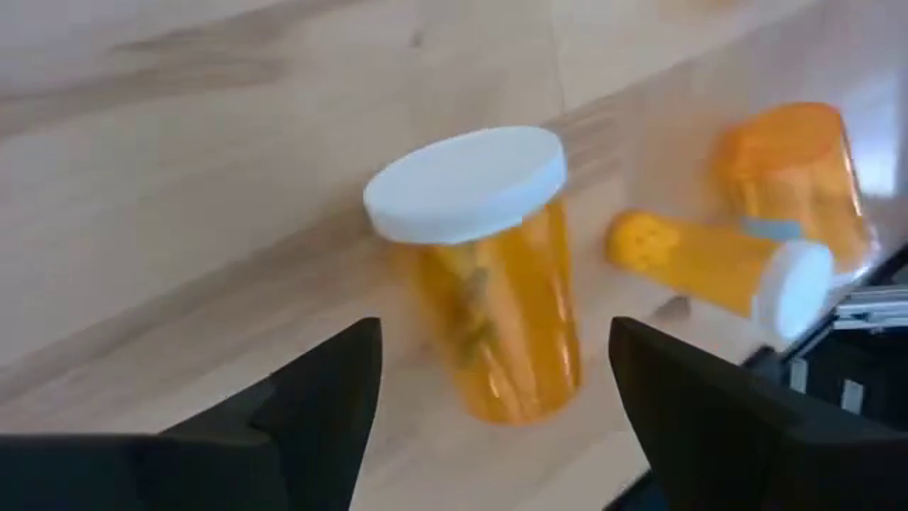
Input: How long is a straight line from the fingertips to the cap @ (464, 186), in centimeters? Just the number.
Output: 3.8
